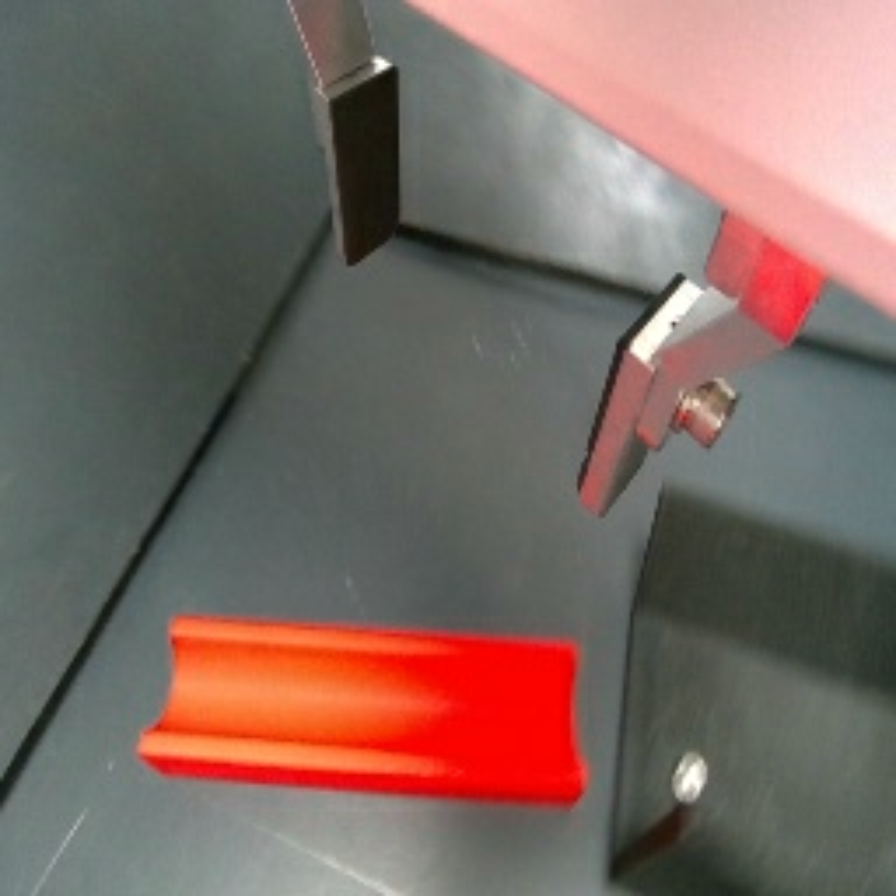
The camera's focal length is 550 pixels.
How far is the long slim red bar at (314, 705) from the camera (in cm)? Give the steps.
Physical size ≈ 14.6 cm
Opposite edges: (169, 696), (570, 723)
Size in the image = √((570 − 169)² + (723 − 696)²) = 402 px
Depth = focal length × physical size / size in the image = 550 × 14.6 / 402 = 20.0 cm
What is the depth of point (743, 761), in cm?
19.6
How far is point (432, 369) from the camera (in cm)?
29.3
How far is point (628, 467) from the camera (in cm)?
13.1
